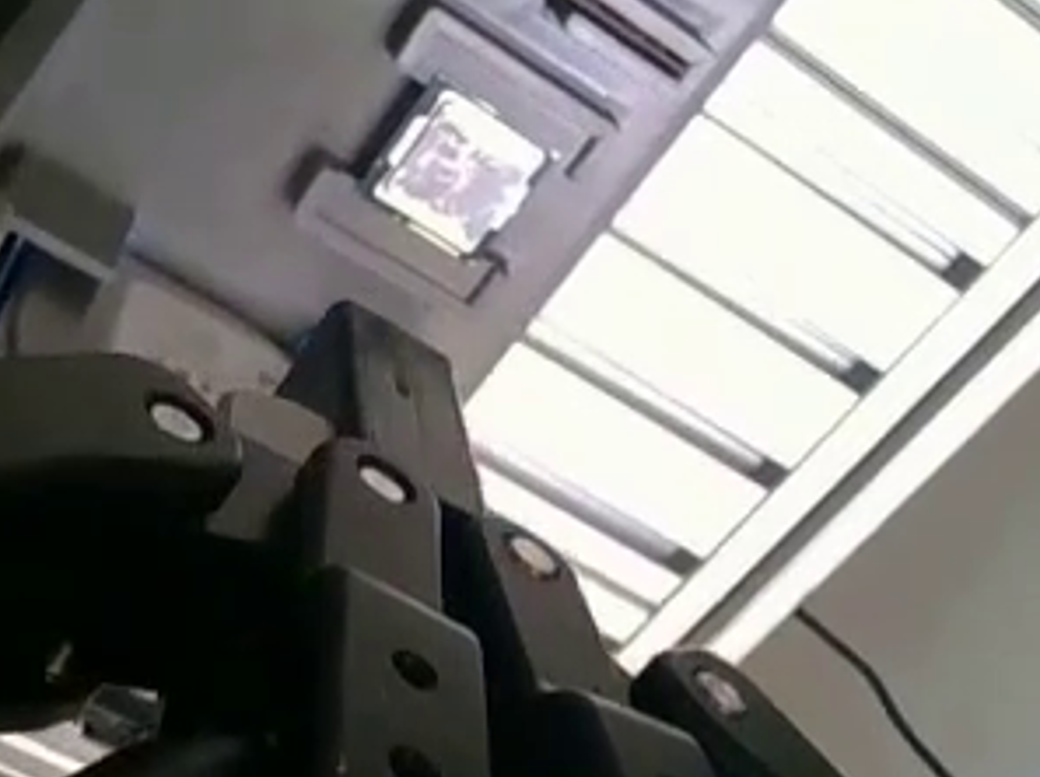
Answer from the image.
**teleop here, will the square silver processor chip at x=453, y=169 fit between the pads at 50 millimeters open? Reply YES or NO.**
YES.

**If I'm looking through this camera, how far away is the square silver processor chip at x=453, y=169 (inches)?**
13.5 inches.

